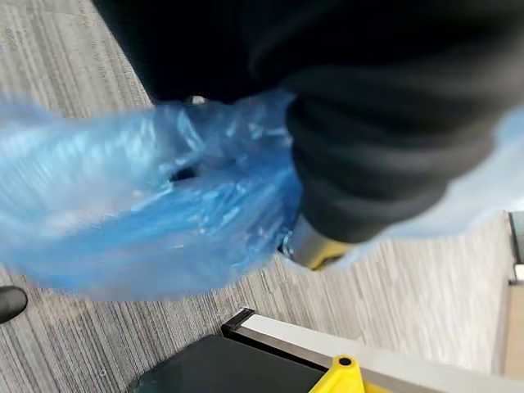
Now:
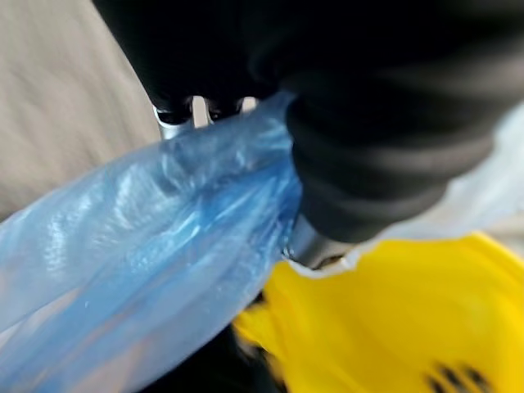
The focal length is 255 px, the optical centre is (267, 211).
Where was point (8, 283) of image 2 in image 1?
out of view
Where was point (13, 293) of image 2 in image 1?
out of view
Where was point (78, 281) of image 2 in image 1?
out of view
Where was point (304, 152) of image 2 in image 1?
on the gripper
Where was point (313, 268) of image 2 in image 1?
on the gripper
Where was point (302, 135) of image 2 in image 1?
on the gripper
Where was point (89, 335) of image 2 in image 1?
out of view
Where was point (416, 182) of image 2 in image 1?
on the gripper
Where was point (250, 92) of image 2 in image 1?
on the gripper
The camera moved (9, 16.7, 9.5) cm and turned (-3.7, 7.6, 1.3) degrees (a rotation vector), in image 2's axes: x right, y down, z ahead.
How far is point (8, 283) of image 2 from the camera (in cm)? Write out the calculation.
Match in image 1: out of view, so can't triangulate
Depth by eye ≈ 13.2 cm
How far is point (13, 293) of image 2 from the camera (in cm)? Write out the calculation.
Match in image 1: out of view, so can't triangulate
Depth by eye ≈ 13.3 cm
